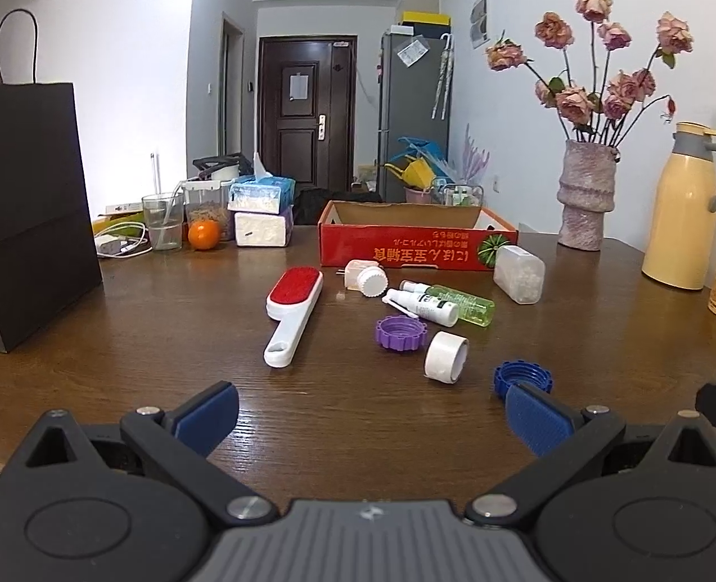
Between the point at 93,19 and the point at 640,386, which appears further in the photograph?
the point at 93,19

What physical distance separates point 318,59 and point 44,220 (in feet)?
15.726

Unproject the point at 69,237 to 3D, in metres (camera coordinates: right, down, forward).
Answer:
(-0.426, -0.076, 0.511)

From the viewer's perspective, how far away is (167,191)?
282.7 cm

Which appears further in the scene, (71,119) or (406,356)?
(71,119)

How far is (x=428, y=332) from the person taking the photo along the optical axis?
478mm

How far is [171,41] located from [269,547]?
328.6 cm

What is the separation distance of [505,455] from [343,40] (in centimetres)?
510.2

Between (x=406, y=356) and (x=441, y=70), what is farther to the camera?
(x=441, y=70)

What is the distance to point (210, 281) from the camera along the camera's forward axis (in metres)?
0.611

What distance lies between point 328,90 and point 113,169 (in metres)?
2.809

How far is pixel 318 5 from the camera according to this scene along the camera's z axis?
4.121 metres

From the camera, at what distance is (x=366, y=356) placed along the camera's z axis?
1.406ft

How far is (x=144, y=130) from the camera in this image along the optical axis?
2652 millimetres

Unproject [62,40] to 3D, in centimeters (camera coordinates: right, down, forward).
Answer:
(-241.6, -198.9, 230.5)

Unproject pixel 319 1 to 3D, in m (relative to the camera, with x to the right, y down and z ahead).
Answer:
(-0.491, -3.392, 4.101)

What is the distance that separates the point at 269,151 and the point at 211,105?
1.644m

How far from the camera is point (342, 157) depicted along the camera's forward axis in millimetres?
4899

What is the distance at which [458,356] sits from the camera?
39.1 centimetres

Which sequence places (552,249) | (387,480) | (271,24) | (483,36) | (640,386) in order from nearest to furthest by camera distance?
(387,480) < (640,386) < (552,249) < (483,36) < (271,24)

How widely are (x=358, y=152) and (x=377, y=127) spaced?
38.1 centimetres

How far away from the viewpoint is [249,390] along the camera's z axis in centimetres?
36.3

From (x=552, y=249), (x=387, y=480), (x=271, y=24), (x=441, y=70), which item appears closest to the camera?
(x=387, y=480)
